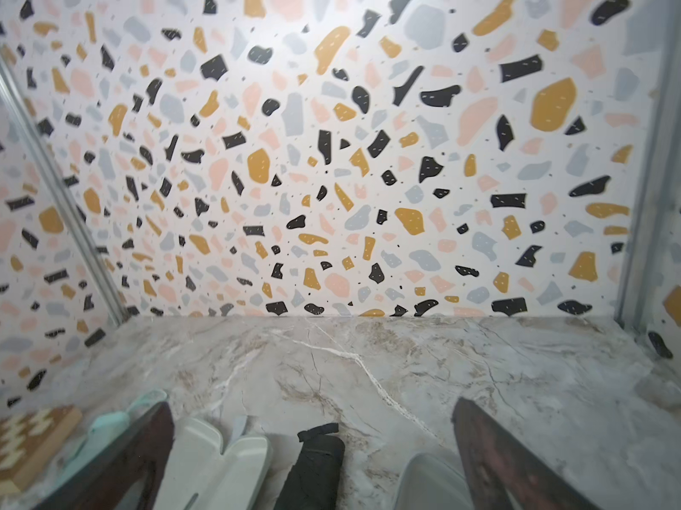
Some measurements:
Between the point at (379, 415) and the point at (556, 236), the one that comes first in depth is the point at (379, 415).
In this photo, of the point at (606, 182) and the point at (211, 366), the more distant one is the point at (211, 366).
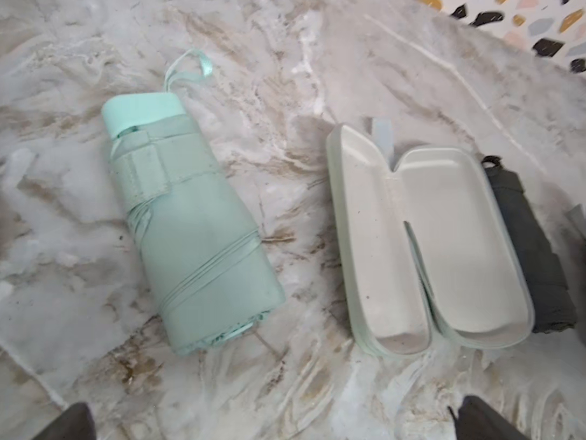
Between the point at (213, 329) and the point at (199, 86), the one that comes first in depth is the point at (213, 329).
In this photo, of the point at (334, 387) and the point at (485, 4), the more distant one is the point at (485, 4).
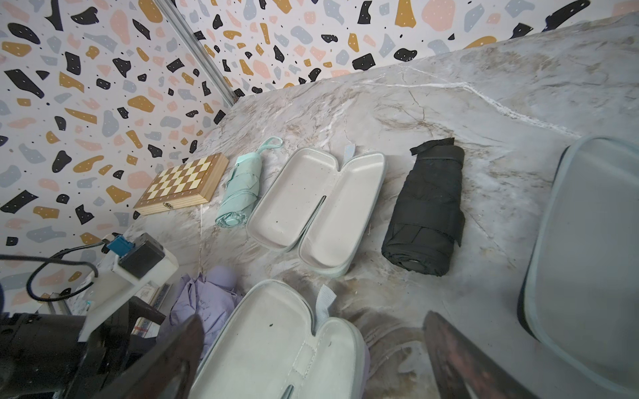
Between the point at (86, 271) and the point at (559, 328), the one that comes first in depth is the point at (559, 328).
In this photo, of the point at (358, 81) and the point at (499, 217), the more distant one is the point at (358, 81).
